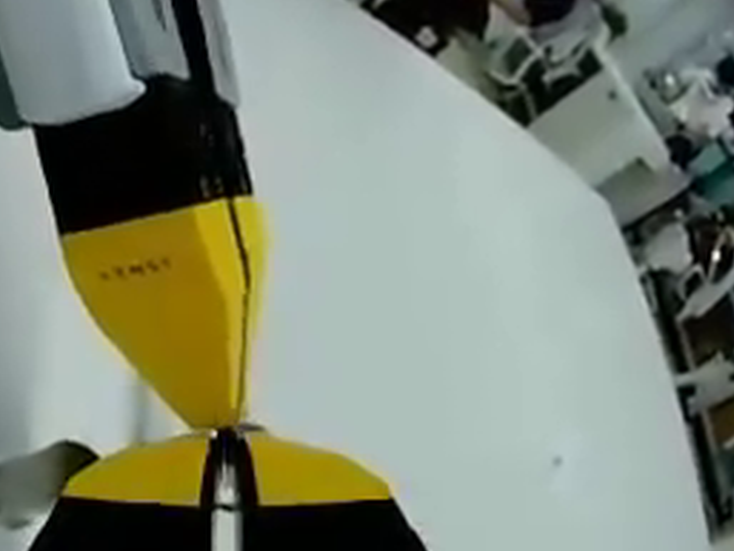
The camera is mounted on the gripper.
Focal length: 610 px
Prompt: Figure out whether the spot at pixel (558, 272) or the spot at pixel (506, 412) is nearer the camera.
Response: the spot at pixel (506, 412)

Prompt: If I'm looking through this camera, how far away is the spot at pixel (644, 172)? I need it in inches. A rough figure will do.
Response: roughly 140 inches

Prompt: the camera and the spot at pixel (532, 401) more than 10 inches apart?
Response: yes

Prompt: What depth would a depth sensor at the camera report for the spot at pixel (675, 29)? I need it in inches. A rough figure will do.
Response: roughly 183 inches

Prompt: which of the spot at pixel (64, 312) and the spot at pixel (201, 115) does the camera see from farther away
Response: the spot at pixel (64, 312)

